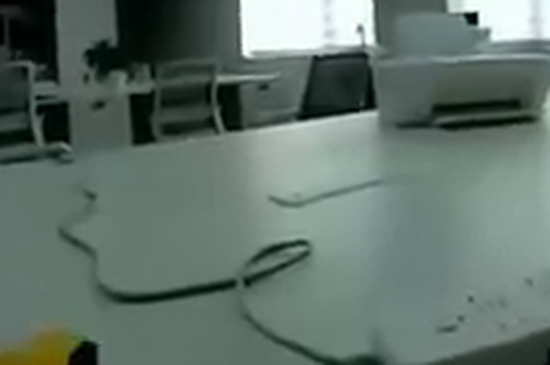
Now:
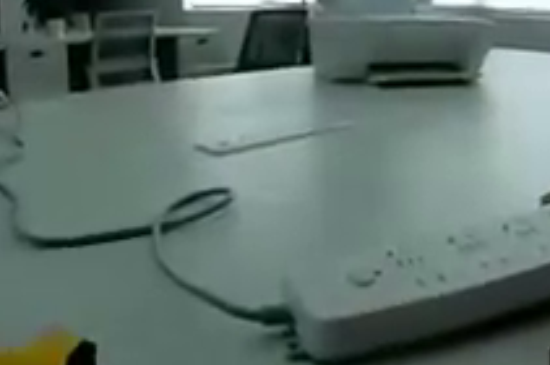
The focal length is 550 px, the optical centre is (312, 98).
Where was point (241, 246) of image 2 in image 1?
[322, 296]
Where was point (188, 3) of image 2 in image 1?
[248, 50]
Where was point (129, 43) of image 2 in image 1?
[190, 92]
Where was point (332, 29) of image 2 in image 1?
[395, 73]
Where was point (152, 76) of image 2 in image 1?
[216, 126]
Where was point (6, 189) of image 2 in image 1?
[84, 244]
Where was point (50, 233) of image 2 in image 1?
[132, 288]
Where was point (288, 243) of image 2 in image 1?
[368, 292]
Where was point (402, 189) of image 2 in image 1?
[476, 232]
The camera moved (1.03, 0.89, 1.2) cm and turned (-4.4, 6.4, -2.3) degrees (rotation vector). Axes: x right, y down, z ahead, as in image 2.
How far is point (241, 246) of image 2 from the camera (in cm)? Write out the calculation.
In image 1: (322, 296)
Lens distortion: too large to triangulate
Estimated depth ≈ 39.5 cm
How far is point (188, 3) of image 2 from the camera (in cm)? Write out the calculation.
In image 1: (248, 50)
Lens distortion: small
With the camera's turn undone = (248, 50) rotated by (4.4, -6.4, 2.3) degrees = (187, 2)
Shift in x = 187 − 188 = -1 px, too small to triangulate
Estimated depth ≈ 486.3 cm
